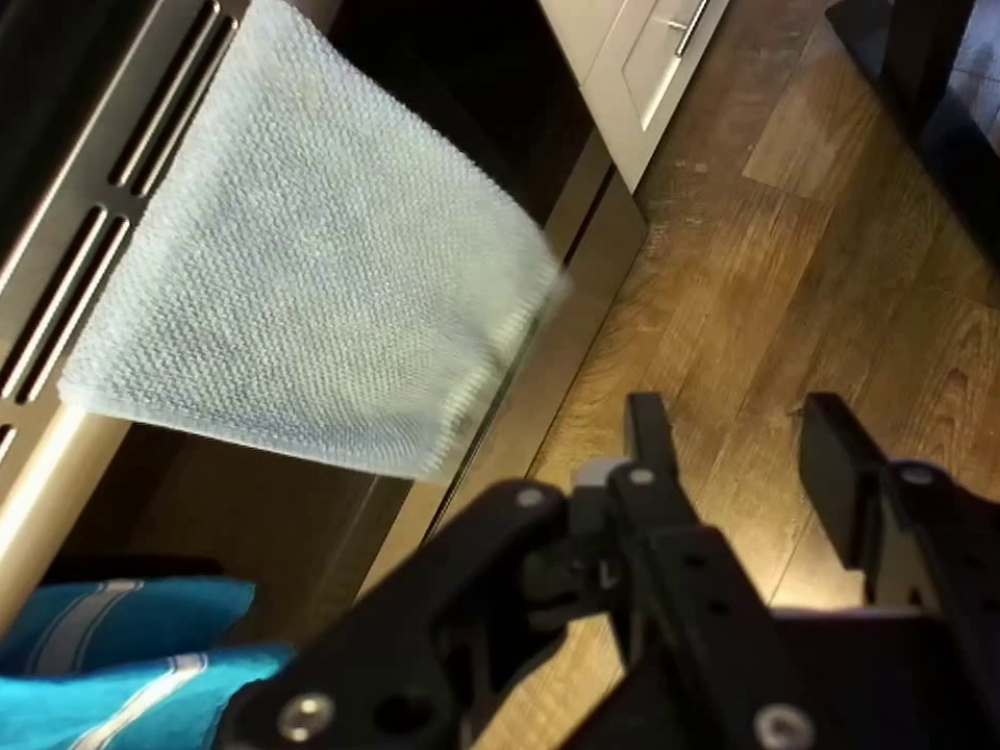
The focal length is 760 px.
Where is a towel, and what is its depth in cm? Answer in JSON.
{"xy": [315, 260], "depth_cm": 47.1}
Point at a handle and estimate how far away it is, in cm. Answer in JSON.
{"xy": [29, 522], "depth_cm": 35.7}
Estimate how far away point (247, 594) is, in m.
0.61
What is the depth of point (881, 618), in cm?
9.6
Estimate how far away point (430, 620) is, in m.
0.09
